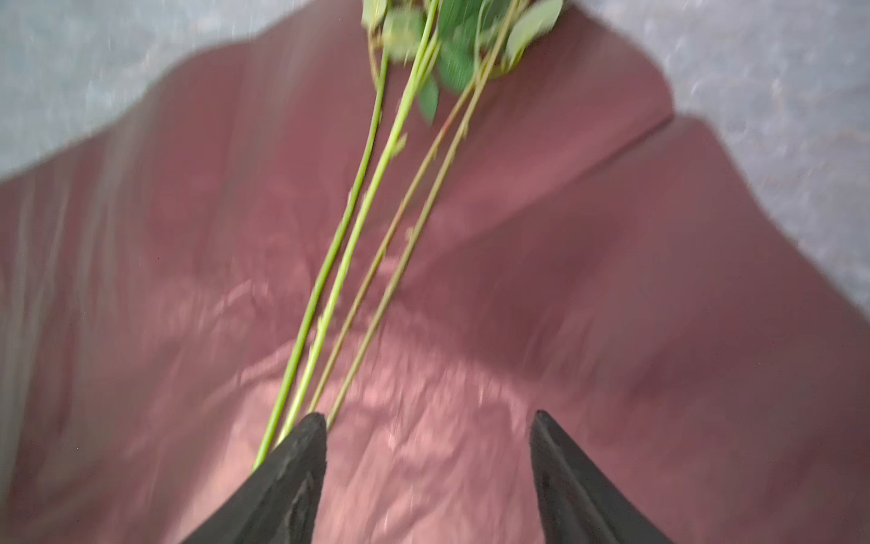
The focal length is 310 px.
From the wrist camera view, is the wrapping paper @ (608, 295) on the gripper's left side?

no

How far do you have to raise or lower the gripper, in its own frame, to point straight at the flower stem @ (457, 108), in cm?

Move 8.0 cm up.

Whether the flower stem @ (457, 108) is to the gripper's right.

yes

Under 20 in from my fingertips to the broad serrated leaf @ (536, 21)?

yes

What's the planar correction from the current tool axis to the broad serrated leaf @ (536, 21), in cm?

Shift 7.8 cm right and 13.0 cm up.

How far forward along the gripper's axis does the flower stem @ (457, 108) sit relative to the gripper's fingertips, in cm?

The flower stem @ (457, 108) is 19.5 cm ahead.

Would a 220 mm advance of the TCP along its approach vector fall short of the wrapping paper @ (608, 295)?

no

